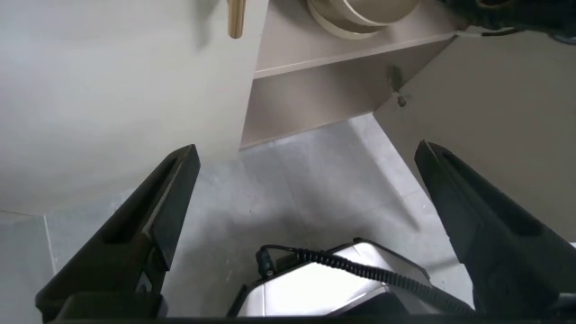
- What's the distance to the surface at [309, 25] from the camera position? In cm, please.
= 42.7
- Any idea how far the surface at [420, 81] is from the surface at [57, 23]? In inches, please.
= 22.8
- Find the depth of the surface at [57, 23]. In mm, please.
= 196
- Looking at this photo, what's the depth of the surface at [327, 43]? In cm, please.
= 42.8
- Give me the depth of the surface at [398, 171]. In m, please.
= 0.869
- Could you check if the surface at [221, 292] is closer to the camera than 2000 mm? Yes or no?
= Yes
